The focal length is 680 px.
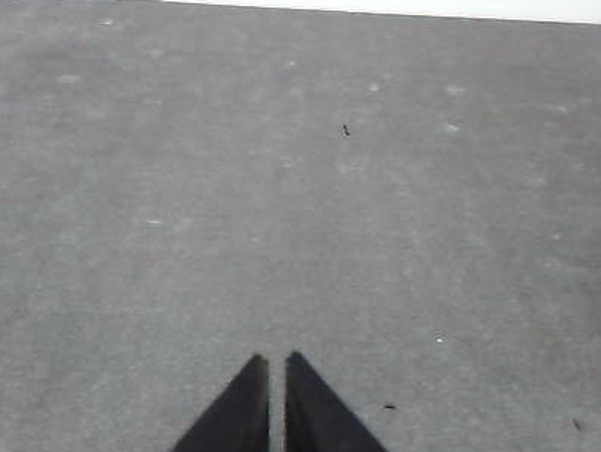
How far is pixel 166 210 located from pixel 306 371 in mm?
278

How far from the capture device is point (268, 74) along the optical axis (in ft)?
1.81

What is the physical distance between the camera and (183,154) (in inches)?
16.98

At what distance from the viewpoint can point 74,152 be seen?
42.4 centimetres

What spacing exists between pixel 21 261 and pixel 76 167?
3.70 inches

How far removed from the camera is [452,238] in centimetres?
37.5

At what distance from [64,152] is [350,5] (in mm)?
384

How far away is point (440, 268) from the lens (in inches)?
13.84

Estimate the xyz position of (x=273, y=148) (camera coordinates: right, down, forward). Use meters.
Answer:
(-0.018, -0.051, 0.448)

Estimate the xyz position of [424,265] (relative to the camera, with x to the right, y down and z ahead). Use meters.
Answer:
(0.063, 0.020, 0.353)

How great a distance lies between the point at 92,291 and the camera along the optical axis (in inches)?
12.49

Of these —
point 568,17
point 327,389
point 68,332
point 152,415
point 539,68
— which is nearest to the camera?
point 327,389

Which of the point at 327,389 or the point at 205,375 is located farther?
the point at 205,375

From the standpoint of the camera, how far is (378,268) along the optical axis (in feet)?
1.14

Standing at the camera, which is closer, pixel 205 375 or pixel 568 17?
pixel 205 375

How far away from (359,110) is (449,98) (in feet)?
0.26

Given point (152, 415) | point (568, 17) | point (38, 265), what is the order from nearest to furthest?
point (152, 415), point (38, 265), point (568, 17)

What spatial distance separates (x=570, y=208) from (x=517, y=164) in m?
0.05

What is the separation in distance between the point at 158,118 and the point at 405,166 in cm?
17.4

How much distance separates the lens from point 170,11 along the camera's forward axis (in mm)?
672

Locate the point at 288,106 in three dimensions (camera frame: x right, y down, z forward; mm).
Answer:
(-9, -89, 504)

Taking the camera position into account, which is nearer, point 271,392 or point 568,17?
point 271,392

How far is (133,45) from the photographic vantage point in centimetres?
58.6
